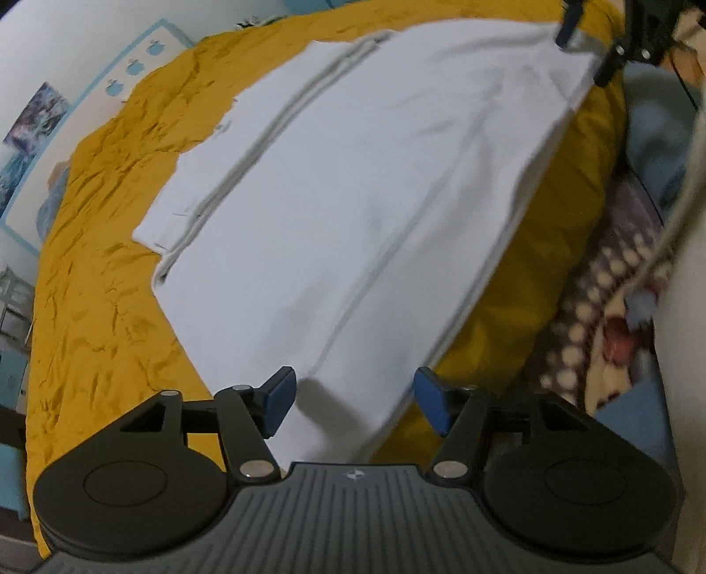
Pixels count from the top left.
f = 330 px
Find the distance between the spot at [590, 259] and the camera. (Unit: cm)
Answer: About 23.2 cm.
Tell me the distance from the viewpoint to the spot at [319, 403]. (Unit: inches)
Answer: 6.1 in.
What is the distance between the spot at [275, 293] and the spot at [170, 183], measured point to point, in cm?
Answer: About 44.4 cm.
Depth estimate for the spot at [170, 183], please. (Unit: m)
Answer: Its depth is about 0.493 m.
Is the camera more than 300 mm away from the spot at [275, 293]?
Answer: no
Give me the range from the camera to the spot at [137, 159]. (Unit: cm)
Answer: Approximately 86.2 cm.
